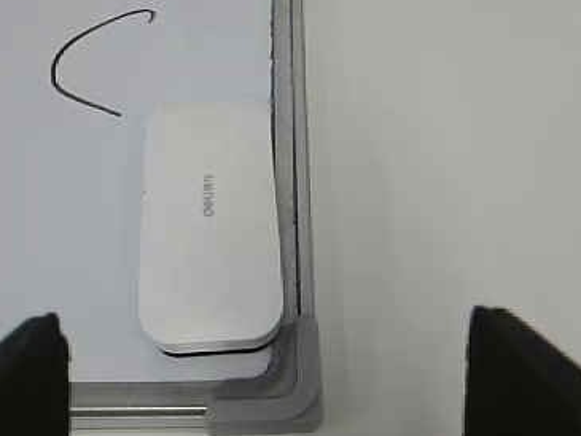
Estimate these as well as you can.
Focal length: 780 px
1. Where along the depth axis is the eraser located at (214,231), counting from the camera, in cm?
Roughly 37.3 centimetres
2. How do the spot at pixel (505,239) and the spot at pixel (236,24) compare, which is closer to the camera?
The spot at pixel (505,239)
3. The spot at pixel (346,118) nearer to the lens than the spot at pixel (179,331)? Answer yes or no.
No
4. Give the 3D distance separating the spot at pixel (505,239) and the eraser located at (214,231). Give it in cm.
Roughly 14.1 centimetres
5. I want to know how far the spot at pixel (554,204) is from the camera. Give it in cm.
Roughly 39.3 centimetres
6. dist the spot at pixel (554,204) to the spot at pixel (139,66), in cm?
Roughly 23.5 centimetres
